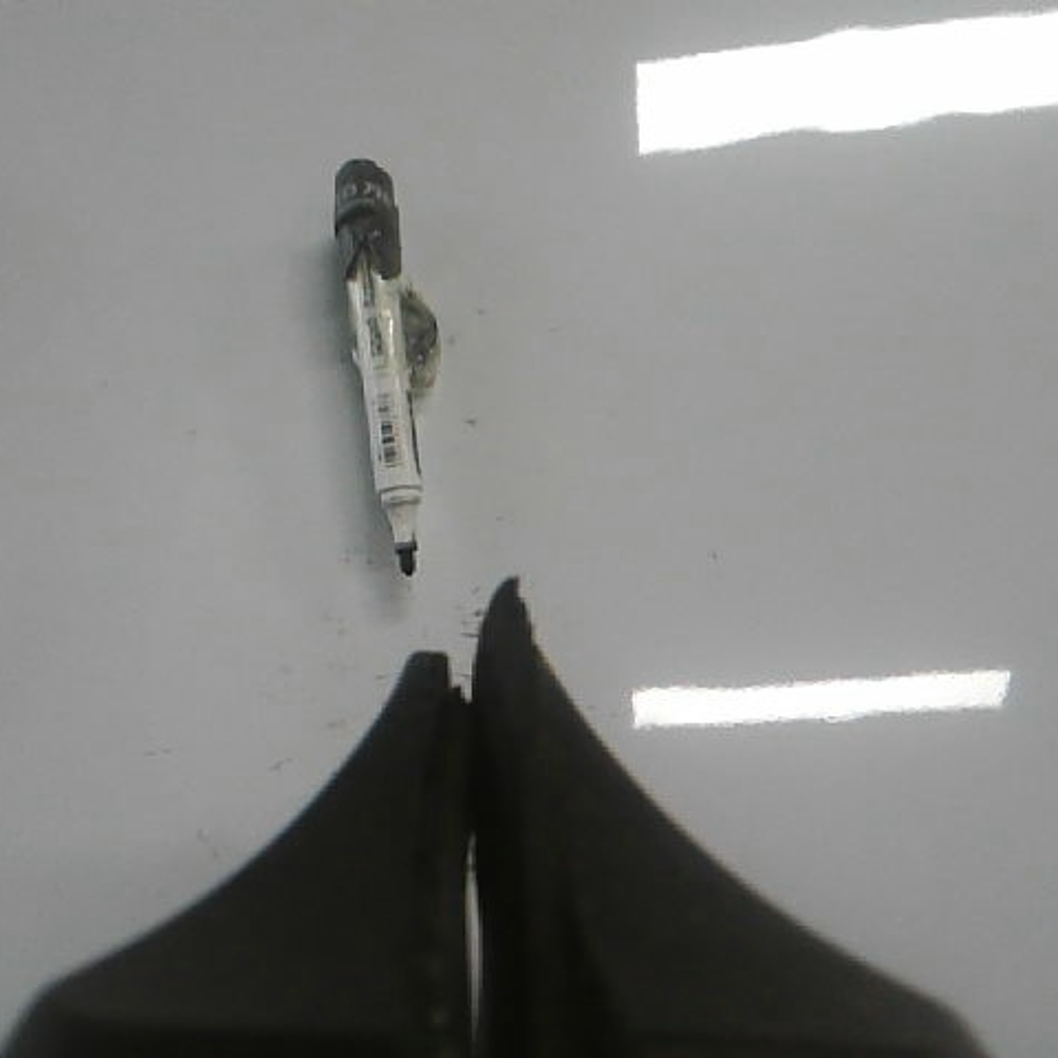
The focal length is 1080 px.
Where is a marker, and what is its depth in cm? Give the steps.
Position in the image: (382, 397)
Edges: (368, 162), (419, 508)
Apparent size = sqrt((419 - 368)^2 + (508 - 162)^2) = 350 px
True size: about 11.2 cm
Depth = focal length * true size / apparent size = 1080 * 11.2 / 350 = 34.6 cm
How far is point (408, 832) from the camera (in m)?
0.082
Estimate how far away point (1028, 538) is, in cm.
33.7
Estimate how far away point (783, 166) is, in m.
0.378
